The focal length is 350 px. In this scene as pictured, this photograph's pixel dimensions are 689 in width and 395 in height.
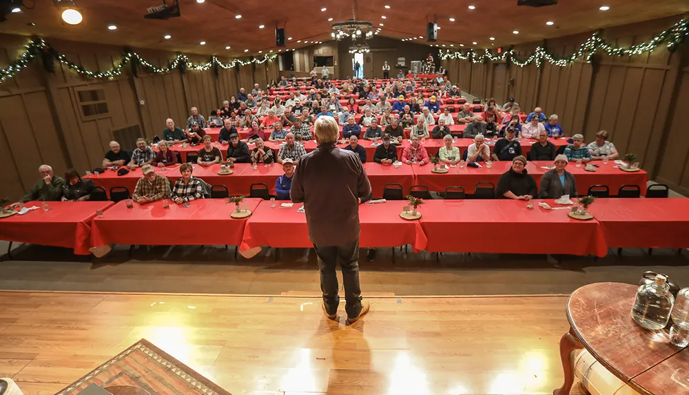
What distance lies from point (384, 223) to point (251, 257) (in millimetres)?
1974

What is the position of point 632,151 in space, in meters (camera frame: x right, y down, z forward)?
(7.28, -1.17, 8.93)

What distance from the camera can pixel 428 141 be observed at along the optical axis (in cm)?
850

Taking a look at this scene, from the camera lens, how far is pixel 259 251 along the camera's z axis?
498 centimetres

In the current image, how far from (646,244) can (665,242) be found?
22 centimetres

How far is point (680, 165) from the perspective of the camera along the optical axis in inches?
293

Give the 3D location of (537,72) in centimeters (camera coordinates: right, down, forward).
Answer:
(822, -535, 1505)

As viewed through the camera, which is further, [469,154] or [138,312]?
[469,154]

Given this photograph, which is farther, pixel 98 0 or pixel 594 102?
pixel 594 102

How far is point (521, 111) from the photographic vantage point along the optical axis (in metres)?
17.1

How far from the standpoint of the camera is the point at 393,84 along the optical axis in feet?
62.7

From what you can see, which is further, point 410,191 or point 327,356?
point 410,191

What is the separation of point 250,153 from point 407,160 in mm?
3519

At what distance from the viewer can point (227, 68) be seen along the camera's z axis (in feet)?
70.6

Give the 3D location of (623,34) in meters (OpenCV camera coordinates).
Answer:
(7.22, -4.22, 9.12)

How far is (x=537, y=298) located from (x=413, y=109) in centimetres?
1051

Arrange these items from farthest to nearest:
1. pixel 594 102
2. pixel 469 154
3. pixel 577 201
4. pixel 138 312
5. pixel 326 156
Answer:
pixel 594 102, pixel 469 154, pixel 577 201, pixel 138 312, pixel 326 156

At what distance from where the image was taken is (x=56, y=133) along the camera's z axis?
9.08 metres

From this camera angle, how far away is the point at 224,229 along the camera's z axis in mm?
4703

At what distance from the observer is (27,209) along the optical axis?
5258 millimetres

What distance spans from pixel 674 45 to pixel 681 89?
0.92 metres

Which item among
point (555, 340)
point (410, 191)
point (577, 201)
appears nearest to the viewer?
point (555, 340)

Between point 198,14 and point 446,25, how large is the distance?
31.0 feet
